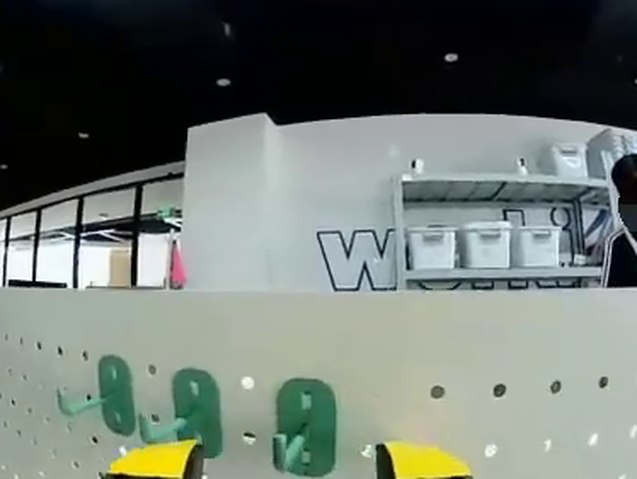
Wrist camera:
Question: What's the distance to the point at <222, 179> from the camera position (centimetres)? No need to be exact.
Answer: It's about 280 centimeters away.

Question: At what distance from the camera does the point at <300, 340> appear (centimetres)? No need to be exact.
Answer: It's 14 centimeters away.

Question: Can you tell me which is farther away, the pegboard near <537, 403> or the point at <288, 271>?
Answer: The point at <288, 271> is further away.

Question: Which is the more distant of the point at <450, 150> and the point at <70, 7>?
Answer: The point at <450, 150>.

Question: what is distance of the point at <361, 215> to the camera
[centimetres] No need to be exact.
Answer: Its depth is about 269 centimeters.

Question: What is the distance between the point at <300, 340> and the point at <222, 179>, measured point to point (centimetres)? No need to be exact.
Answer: ~282 centimeters

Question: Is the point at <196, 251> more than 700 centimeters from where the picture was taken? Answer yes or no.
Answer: no

